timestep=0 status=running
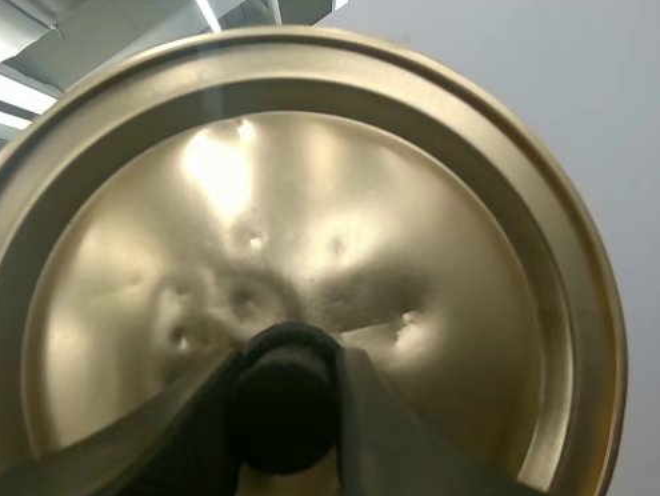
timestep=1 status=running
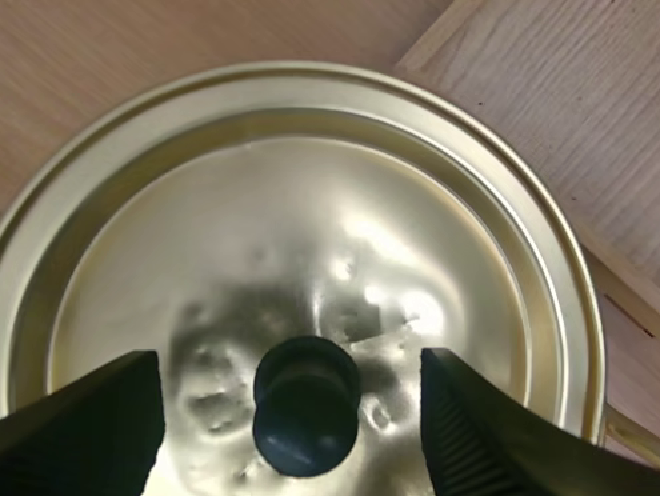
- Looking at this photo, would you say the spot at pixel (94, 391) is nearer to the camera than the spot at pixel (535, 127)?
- yes
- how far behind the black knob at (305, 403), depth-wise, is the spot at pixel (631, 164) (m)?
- 0.097 m
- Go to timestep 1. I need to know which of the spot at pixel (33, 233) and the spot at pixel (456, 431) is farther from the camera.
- the spot at pixel (33, 233)
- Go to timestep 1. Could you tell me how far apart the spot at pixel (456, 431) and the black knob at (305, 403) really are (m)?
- 0.034 m
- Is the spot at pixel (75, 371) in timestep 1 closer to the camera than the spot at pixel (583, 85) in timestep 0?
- yes
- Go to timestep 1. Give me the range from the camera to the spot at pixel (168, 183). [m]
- 0.139 m
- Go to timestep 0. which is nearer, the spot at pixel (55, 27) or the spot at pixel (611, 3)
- the spot at pixel (611, 3)
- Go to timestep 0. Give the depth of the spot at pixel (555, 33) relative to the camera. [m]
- 0.392 m
